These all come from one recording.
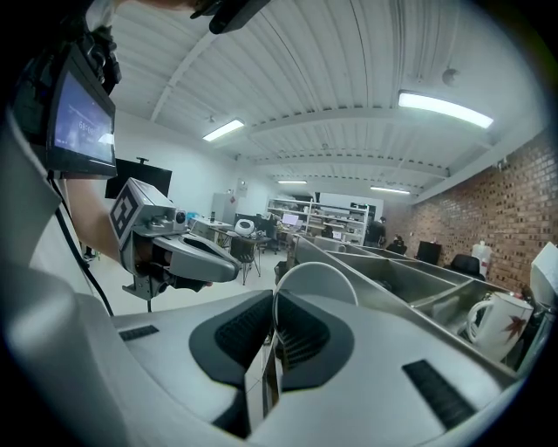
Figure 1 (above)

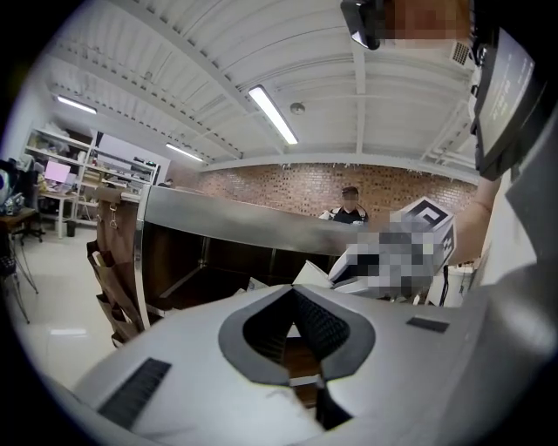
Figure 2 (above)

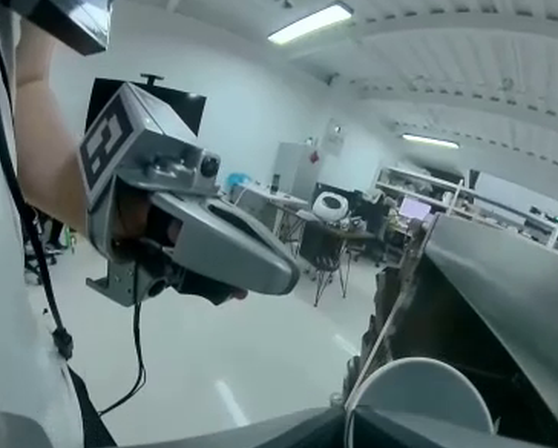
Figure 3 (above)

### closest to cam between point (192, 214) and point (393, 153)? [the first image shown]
Point (393, 153).

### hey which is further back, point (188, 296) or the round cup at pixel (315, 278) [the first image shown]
The farther one is point (188, 296).

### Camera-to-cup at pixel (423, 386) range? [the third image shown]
Depth: 0.08 m.

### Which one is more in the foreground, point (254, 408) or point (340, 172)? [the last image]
That would be point (254, 408).

